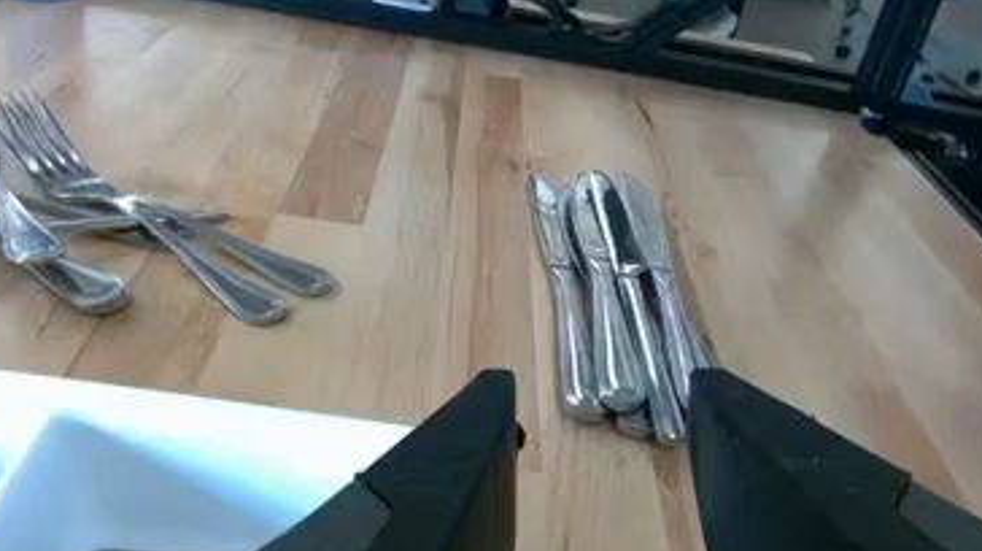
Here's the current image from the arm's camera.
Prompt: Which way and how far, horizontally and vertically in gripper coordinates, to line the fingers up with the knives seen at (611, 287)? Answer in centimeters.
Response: 2.9 to the right, then 10.9 down

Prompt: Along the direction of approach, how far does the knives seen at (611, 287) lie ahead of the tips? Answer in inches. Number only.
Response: 12.1

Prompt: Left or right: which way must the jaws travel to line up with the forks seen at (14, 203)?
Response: left

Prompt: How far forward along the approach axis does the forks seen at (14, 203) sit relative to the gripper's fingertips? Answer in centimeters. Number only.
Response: 30.0

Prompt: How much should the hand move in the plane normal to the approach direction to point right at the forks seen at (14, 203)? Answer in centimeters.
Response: 25.6 to the left, then 6.4 down

